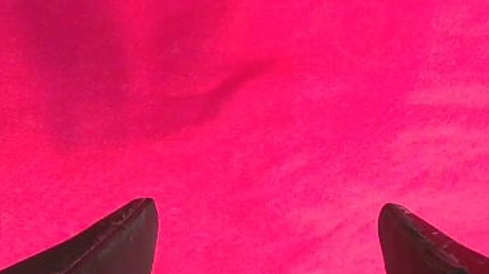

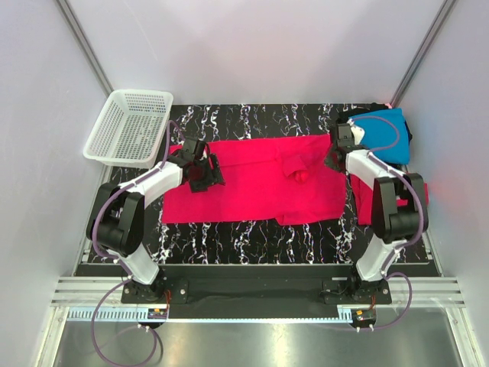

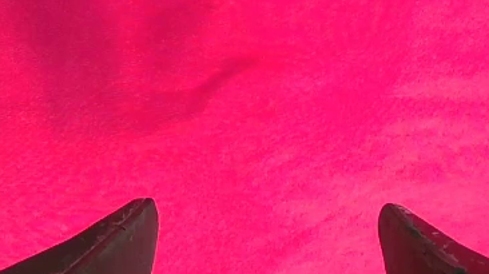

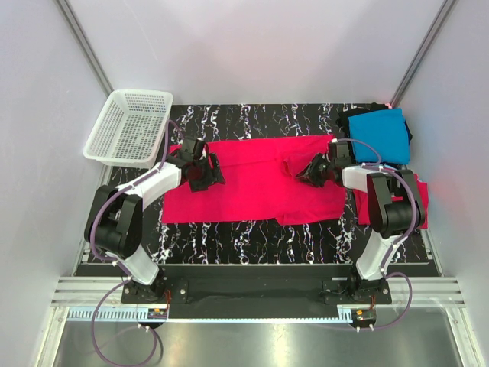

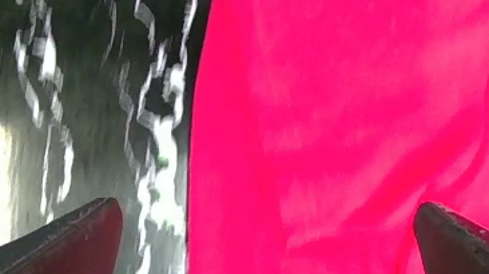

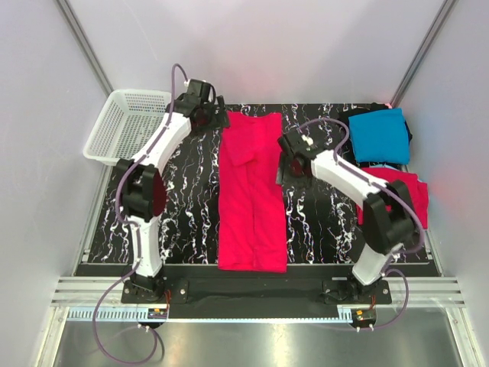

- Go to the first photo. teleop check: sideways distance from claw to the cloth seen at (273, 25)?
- 0.1 centimetres right
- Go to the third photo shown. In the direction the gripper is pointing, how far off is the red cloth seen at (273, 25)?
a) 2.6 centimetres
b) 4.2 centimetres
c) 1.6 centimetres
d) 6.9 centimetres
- d
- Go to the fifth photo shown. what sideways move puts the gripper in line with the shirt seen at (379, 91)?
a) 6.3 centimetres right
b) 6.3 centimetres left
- a
